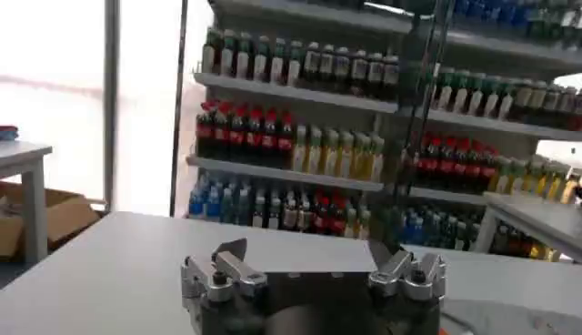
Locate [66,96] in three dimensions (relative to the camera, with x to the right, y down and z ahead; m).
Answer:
(-1.415, -0.467, 1.871)

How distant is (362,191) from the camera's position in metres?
1.573

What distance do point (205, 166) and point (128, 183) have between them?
1.002m

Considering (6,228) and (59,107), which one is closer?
(6,228)

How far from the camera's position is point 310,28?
1.521m

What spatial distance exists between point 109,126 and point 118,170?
0.299 metres

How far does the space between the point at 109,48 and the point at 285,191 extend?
135.3cm

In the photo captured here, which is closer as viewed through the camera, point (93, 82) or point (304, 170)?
point (304, 170)

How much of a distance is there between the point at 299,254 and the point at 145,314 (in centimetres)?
25.6

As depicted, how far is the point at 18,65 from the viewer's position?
71.78 inches

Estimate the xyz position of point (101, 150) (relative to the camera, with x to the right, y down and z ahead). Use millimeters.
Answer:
(-1247, -136, 1952)

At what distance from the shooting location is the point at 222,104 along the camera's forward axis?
1423mm

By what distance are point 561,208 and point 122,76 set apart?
231.1cm

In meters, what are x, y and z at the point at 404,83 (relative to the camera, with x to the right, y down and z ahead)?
(0.488, -0.382, 1.300)

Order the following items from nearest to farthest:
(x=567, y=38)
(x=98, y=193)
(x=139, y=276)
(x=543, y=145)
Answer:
(x=139, y=276) → (x=567, y=38) → (x=543, y=145) → (x=98, y=193)

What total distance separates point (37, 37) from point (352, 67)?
1880 mm

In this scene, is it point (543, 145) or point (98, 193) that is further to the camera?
point (98, 193)

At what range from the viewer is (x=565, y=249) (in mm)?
907

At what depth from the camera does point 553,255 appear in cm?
146.5

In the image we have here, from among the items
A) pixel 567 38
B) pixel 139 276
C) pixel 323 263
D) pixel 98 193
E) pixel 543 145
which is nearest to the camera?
pixel 139 276

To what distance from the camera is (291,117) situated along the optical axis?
4.538 feet

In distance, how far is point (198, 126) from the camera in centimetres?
131.0

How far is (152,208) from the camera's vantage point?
2.045m
